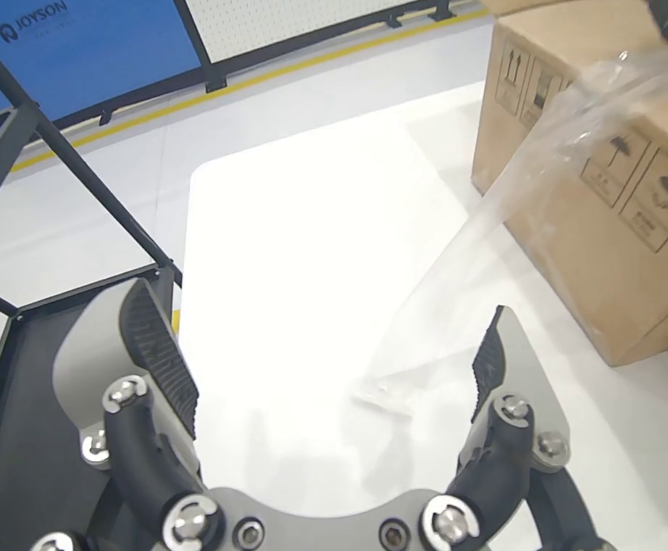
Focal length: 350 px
Prompt: If I'm looking through this camera, how far away is the box @ (609, 198)?
Response: 21.4 cm

Prompt: At what distance from the camera does point (466, 268) appear?
Response: 33.1 cm

Prompt: So how far away from us is point (364, 365) in this picture?
Response: 29.2 cm

Prompt: Pick the nearer of point (32, 540) and point (273, 59).
Response: point (32, 540)

